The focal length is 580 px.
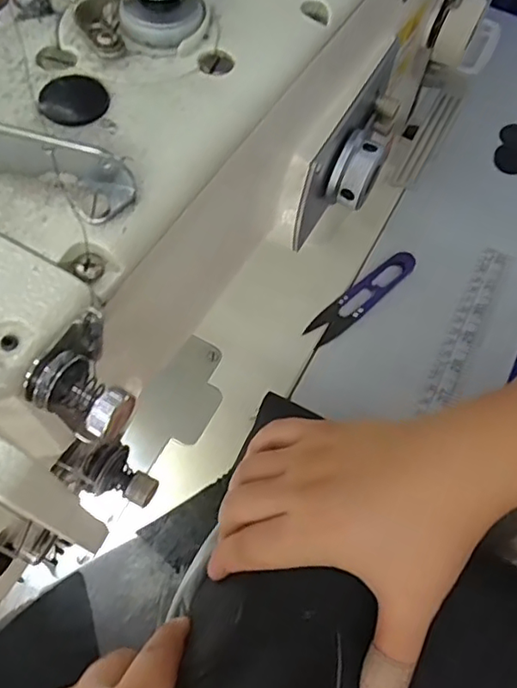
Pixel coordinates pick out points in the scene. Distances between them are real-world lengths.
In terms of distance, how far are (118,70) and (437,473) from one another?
0.668ft

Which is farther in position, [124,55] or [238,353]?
[238,353]

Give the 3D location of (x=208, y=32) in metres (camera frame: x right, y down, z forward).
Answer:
(-0.017, -0.106, 0.199)

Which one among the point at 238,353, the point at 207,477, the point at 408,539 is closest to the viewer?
the point at 408,539

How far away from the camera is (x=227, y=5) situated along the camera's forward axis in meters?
0.205

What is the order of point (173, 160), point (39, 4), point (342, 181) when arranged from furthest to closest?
point (342, 181)
point (39, 4)
point (173, 160)

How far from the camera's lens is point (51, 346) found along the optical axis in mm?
149

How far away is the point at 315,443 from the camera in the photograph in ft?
0.954

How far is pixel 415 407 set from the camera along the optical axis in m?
0.394

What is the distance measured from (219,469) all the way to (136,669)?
0.134 m

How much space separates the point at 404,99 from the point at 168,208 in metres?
0.365

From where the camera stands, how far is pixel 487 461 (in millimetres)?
256

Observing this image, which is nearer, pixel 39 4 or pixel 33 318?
pixel 33 318

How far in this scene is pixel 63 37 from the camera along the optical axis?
19.4cm

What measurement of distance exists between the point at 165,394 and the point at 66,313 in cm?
23.0

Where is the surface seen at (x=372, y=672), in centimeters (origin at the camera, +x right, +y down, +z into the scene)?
(5.0, 14.5, 25.7)

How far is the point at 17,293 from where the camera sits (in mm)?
151

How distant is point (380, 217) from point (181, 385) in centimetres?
21.7

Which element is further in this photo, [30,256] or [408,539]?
[408,539]

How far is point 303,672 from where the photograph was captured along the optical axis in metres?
0.255

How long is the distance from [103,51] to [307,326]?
251mm

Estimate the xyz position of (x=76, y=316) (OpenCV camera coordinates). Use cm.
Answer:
(-4.7, -0.7, 15.2)

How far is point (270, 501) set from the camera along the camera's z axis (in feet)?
0.919
